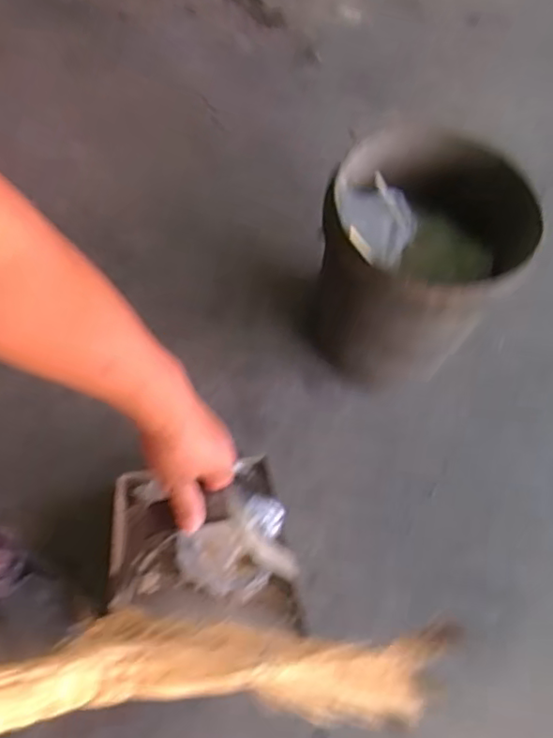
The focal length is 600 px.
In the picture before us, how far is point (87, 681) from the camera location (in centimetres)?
52.2

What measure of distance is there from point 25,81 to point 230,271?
694mm

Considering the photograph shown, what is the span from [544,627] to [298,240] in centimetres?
85.4

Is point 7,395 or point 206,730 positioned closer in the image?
point 206,730

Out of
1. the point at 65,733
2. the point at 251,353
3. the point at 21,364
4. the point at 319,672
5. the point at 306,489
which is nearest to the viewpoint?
the point at 21,364

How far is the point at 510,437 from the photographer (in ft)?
3.45

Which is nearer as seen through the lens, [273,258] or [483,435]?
[483,435]

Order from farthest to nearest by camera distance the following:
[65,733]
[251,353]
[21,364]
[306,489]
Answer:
[251,353], [306,489], [65,733], [21,364]

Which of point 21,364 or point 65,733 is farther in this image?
point 65,733

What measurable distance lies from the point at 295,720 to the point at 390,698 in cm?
26.6

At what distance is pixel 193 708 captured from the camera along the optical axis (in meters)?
0.89

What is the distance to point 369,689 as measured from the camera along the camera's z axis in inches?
26.06

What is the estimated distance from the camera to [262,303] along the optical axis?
4.031ft

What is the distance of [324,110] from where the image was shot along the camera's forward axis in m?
1.41

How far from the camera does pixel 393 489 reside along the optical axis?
3.318 feet

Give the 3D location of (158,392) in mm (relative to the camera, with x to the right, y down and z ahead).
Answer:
(-83, 16, 423)

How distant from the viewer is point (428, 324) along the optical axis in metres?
0.87

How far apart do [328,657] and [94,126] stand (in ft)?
4.12

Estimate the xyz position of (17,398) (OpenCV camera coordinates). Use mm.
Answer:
(-453, 49, 1050)

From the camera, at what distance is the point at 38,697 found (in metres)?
0.48

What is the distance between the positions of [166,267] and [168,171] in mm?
276

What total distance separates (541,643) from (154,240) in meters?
1.04

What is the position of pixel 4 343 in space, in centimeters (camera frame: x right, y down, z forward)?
(-15.5, -1.5, 34.2)
